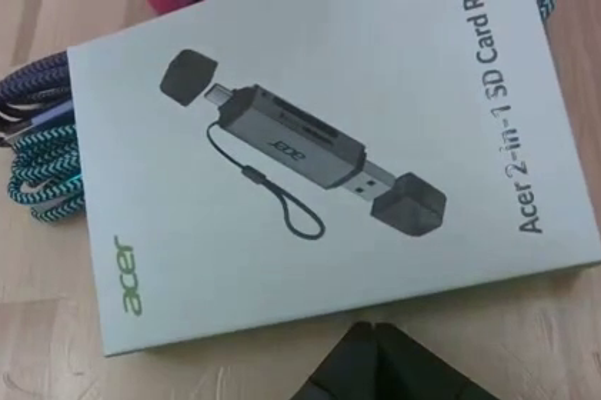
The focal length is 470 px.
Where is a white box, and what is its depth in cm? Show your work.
Location: (383, 65)
Edge pixels: (86, 191), (561, 101)
Size in pixels = sqrt((561 - 86)^2 + (191 - 101)^2) = 483 px
Physical size ≈ 11.4 cm
Depth = focal length * physical size / size in pixels = 470 * 11.4 / 483 = 11.1 cm
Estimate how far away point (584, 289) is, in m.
0.10
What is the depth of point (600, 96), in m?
0.12
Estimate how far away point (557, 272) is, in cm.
9.7
